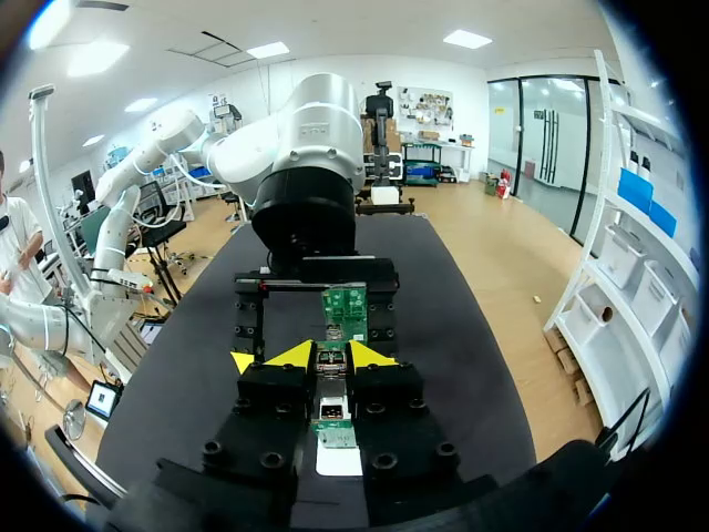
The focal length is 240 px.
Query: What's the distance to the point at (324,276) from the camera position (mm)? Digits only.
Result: 172
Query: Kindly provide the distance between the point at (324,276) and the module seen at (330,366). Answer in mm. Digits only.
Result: 73
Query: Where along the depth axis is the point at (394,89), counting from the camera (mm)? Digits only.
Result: 3099
